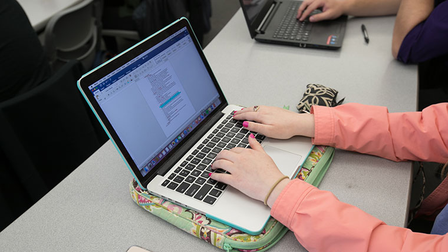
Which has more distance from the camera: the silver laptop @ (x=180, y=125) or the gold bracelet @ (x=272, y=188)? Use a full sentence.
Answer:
In this photo, of the gold bracelet @ (x=272, y=188) and the silver laptop @ (x=180, y=125), the more distant one is the silver laptop.
